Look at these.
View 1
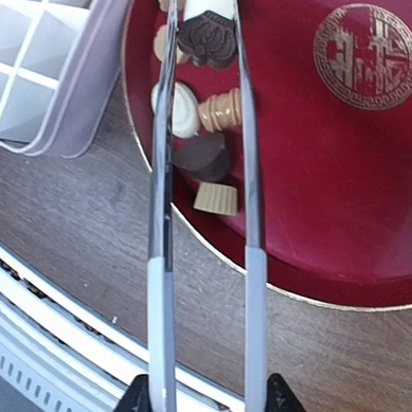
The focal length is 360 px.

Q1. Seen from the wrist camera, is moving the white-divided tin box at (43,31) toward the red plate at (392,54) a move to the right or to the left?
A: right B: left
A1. A: right

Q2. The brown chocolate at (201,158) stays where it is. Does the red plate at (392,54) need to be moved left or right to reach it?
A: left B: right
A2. A: left

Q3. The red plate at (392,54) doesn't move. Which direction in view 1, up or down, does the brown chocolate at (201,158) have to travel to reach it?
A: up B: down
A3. A: up

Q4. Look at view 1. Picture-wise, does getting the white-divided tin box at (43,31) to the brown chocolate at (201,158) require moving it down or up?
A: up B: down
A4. B: down

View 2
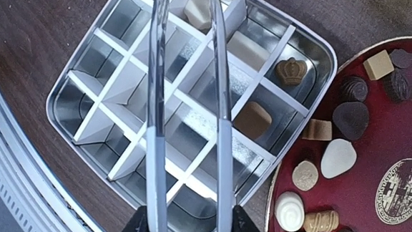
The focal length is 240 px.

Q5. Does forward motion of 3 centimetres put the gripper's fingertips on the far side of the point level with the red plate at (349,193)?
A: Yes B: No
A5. B: No

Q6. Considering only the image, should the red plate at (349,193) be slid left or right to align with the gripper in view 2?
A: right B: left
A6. B: left

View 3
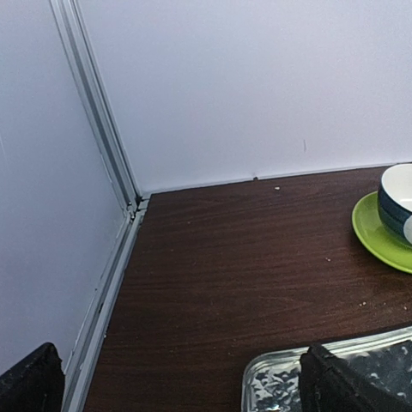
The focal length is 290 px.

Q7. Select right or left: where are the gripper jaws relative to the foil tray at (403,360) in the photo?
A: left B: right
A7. A: left

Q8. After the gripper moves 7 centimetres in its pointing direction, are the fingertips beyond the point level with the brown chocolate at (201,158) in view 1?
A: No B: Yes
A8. A: No

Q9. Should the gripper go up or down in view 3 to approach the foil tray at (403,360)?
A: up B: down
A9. B: down

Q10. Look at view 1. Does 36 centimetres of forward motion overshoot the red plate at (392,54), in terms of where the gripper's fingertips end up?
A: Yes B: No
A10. A: Yes

